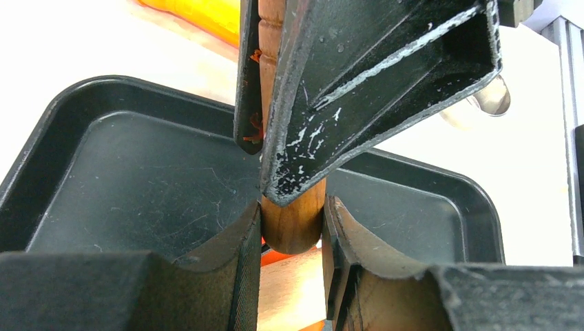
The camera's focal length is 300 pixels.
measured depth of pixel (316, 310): 6.8 inches
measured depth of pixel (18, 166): 6.3 inches
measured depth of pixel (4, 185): 6.2 inches
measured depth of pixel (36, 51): 8.4 inches
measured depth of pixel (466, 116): 11.6 inches
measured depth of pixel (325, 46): 3.1 inches
